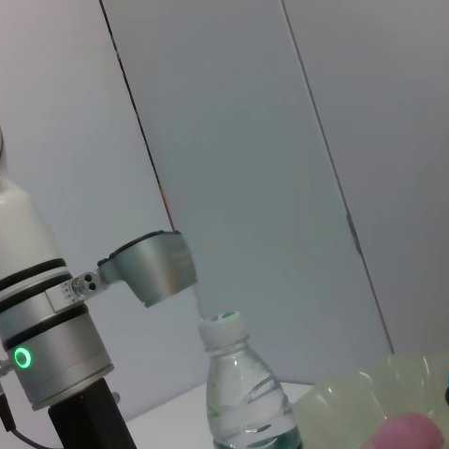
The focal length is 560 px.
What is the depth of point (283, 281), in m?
0.753
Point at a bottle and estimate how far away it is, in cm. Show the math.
Location: (250, 415)
Endpoints: (207, 394), (274, 378)
Apparent size = √((274 - 207)² + (394 - 378)²) = 69 px
Real size ≈ 4.8 cm
Distance = focal length × real size / apparent size = 560 × 4.8 / 69 = 39.0 cm
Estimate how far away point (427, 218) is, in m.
0.549
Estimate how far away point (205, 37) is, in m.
0.748
